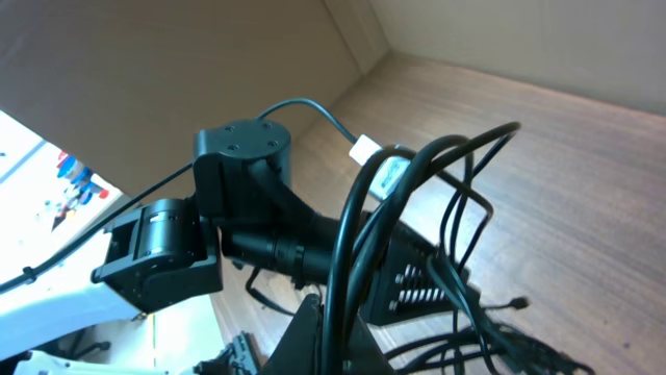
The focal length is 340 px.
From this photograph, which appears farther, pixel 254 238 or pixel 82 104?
pixel 82 104

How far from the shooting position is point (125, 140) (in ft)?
2.59

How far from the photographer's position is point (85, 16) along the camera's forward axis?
2.160 ft

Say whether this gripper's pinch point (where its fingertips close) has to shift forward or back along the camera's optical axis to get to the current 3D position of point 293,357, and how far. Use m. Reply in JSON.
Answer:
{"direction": "back", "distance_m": 0.035}

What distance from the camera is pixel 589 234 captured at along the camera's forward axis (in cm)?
45.7

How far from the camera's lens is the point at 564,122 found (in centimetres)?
57.1

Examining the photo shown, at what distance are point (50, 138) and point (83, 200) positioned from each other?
108.9 centimetres

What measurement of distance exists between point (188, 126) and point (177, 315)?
155.2 centimetres

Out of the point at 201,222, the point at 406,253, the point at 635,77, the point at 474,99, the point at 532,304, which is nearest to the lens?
the point at 406,253

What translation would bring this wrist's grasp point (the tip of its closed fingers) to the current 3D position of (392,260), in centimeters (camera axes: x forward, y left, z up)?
(13.8, -4.4, -1.7)

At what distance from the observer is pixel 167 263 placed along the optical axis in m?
0.23

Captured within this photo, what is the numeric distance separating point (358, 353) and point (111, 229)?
0.26 m

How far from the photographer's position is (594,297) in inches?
16.36

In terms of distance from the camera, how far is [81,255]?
248 millimetres

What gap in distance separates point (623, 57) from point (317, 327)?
637mm

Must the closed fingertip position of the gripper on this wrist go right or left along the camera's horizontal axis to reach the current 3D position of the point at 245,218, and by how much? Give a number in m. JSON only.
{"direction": "left", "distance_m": 0.063}

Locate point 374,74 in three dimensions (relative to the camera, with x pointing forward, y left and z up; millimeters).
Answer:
(958, -126, 318)

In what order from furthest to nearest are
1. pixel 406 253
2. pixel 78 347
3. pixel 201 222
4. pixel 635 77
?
1. pixel 78 347
2. pixel 635 77
3. pixel 201 222
4. pixel 406 253

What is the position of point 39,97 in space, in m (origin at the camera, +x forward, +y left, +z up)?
(0.690, 0.600, 0.183)

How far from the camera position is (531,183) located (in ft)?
1.77

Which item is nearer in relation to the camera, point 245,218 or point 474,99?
point 245,218

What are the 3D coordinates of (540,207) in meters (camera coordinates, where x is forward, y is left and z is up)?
(0.512, -0.322, -0.033)

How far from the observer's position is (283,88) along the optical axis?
889mm

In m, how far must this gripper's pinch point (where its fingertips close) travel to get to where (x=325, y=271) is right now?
0.17

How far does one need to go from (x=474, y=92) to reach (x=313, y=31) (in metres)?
0.42

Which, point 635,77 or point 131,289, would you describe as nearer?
point 131,289

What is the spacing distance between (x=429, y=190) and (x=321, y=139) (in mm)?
371
